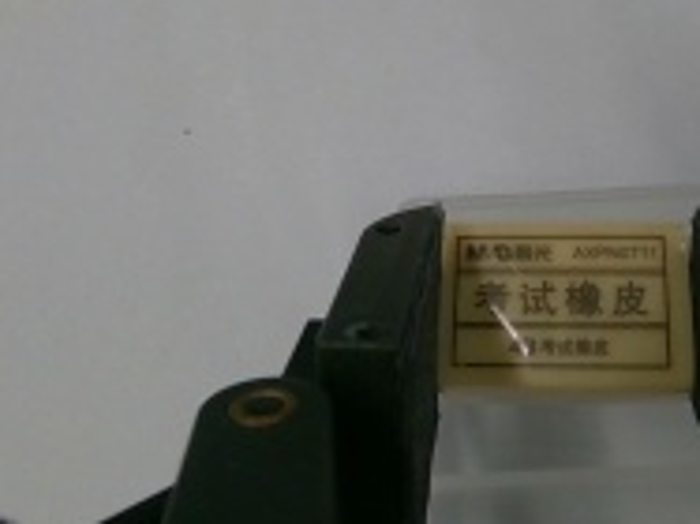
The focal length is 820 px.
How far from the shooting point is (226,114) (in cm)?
16.3

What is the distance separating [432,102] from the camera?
0.16 meters

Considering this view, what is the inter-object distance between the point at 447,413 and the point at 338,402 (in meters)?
0.07

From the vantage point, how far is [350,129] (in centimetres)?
15.7

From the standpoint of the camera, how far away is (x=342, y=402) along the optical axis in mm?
71

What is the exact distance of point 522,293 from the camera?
0.09 meters

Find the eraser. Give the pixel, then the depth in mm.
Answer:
(563, 308), 84 mm

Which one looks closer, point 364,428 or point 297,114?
point 364,428

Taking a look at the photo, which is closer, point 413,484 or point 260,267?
point 413,484

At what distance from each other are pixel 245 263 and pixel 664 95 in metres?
0.09

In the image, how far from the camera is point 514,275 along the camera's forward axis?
3.41 inches

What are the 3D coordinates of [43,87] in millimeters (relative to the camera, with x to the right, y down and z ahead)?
(-60, -35, 173)

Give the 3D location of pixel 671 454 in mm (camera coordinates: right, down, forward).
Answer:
(52, 31, 127)

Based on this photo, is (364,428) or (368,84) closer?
(364,428)

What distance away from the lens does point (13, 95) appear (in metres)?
0.17

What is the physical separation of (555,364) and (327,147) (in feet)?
0.28

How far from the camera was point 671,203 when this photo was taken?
5.51 inches

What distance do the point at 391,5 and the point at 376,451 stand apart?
116 mm
